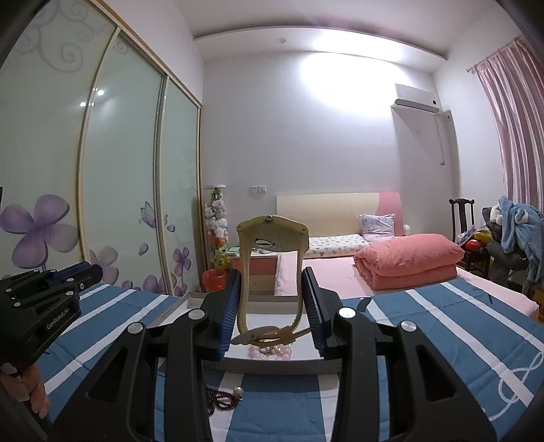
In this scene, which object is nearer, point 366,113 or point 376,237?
point 376,237

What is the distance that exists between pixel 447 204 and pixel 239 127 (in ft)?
9.654

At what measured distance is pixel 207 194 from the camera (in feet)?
7.443

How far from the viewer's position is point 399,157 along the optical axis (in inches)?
85.26

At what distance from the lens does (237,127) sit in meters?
2.285

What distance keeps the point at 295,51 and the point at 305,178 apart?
182.8 cm

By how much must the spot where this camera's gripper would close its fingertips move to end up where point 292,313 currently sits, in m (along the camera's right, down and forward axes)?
(0.042, 0.158, 0.279)

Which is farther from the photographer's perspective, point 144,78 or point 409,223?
point 409,223

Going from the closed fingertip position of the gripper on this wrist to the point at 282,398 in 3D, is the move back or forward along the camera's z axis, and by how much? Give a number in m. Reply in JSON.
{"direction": "forward", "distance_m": 0.057}

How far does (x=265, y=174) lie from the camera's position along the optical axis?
7.554 feet

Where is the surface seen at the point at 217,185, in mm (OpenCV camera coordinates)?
(-603, -387, 2241)

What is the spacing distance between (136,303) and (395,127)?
9.603 feet

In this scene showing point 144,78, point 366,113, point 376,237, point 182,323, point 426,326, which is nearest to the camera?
point 182,323

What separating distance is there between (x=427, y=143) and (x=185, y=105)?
9.997 feet

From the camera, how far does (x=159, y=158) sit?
1464 mm

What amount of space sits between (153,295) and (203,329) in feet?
1.812

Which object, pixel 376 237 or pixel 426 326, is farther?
pixel 376 237

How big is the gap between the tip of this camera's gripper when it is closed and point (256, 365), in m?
0.185

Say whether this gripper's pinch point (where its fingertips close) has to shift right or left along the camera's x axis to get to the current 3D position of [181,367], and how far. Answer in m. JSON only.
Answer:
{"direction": "left", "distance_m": 0.027}

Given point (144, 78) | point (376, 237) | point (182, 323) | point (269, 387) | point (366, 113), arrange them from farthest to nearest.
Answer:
point (366, 113), point (376, 237), point (144, 78), point (269, 387), point (182, 323)

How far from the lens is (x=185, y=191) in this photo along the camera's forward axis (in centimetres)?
199.5

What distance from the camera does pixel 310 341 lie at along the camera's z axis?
30.7 centimetres

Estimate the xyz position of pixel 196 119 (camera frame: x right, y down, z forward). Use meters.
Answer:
(-0.913, -1.228, 2.215)

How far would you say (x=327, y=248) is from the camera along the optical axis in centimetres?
182.0

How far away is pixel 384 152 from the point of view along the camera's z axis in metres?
2.179

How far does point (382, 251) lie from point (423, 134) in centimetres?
216.2

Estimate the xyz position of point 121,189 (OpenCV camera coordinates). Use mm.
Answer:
(-965, -201, 1081)
